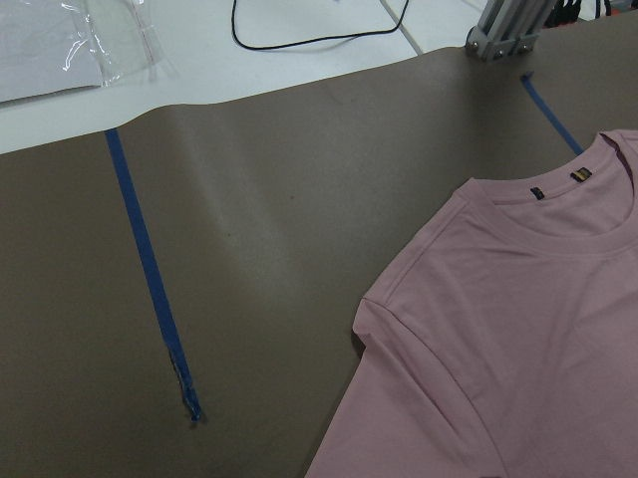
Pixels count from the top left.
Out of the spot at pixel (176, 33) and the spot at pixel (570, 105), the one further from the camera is the spot at pixel (176, 33).
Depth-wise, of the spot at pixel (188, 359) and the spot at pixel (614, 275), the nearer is the spot at pixel (188, 359).
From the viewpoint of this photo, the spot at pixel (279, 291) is thirty-four centimetres away.
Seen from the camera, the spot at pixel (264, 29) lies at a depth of sixty-three centimetres.
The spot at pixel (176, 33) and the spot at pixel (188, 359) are forty-seven centimetres apart.
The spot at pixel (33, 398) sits twenty-nine centimetres from the camera.
